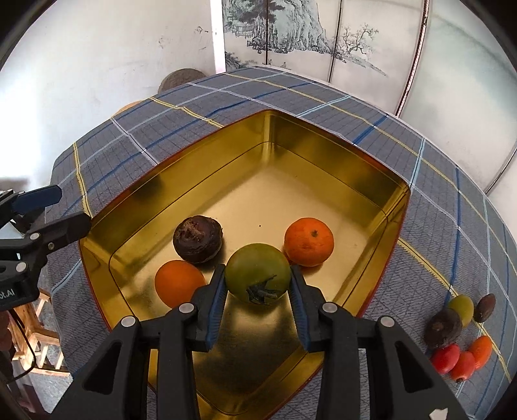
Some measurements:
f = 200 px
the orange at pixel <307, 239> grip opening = 3.6cm
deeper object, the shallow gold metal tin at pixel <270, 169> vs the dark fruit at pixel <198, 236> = the shallow gold metal tin
